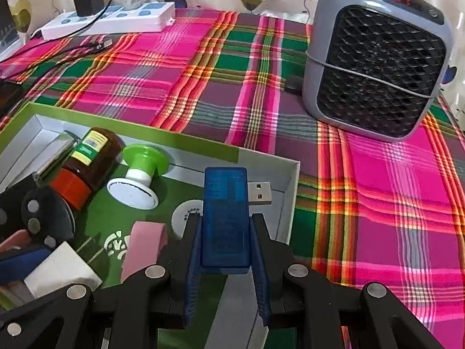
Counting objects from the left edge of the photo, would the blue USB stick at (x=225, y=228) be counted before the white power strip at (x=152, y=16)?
no
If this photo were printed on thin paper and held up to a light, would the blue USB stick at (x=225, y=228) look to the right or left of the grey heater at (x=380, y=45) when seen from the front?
left
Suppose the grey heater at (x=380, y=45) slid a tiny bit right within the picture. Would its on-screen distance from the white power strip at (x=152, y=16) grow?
yes
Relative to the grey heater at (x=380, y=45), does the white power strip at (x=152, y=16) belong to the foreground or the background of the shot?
the background
